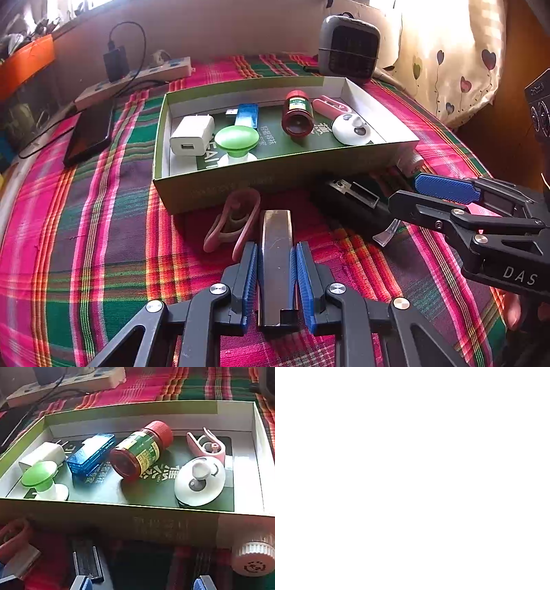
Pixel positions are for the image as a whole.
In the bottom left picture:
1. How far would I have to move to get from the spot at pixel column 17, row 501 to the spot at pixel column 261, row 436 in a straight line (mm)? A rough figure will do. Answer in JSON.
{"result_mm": 201}
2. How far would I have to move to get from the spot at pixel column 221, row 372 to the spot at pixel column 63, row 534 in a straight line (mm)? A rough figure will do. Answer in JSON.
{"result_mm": 394}
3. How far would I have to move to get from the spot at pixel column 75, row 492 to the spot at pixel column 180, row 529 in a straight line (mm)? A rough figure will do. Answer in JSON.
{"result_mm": 110}
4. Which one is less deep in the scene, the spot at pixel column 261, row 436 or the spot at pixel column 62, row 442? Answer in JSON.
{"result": "spot at pixel column 261, row 436"}
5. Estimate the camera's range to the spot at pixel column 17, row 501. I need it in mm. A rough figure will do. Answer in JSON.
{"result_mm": 176}
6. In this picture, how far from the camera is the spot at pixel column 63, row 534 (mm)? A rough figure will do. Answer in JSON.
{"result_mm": 188}
